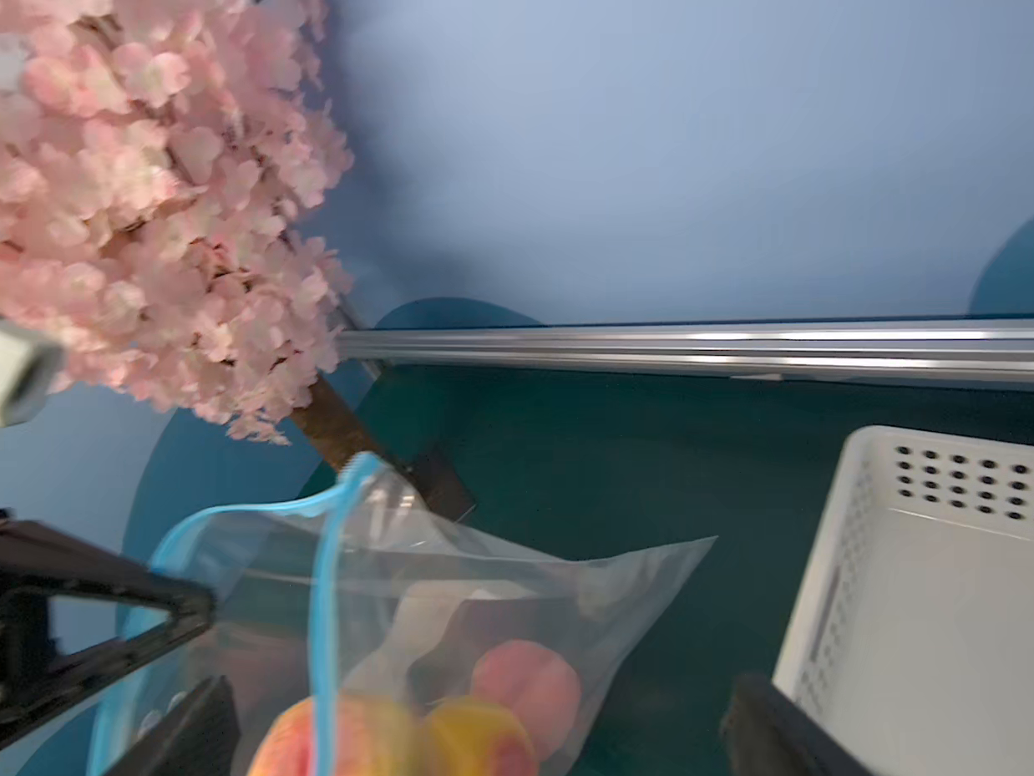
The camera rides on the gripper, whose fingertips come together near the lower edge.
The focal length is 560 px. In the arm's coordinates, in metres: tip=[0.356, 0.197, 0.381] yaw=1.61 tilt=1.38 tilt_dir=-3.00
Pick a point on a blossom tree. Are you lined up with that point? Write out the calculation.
Blossom tree: pixel (96, 200)
Where the gripper would land if it went straight down: below the picture
Offset right in the picture ~ -0.251 m
Offset up in the picture ~ 0.332 m
Picture right, in the arm's axes = (cos(yaw), sin(yaw)) = (cos(1.61), sin(1.61)) = (-0.039, 0.999)
Picture up, in the arm's axes = (-sin(yaw), cos(yaw)) = (-0.999, -0.039)
Move = offset right * picture right + offset up * picture up = -0.251 * (-0.039, 0.999) + 0.332 * (-0.999, -0.039) = (-0.322, -0.264) m
New position = tip + move = (0.356, 0.197) + (-0.322, -0.264) = (0.034, -0.067) m
Distance to move = sqrt((-0.322)**2 + (-0.264)**2) = 0.416 m
Lined up (within 0.02 m)? 0.416 >= 0.02, so no
